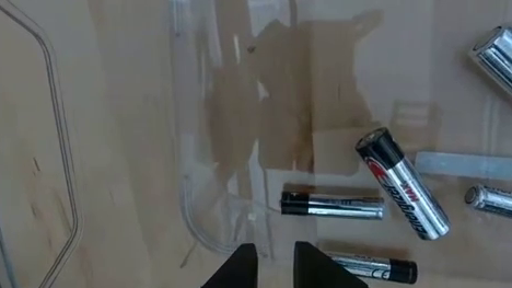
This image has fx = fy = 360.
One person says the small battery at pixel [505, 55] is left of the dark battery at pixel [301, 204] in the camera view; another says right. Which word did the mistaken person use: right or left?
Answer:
Left.
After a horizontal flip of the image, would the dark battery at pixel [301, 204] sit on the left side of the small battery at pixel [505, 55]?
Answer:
No.
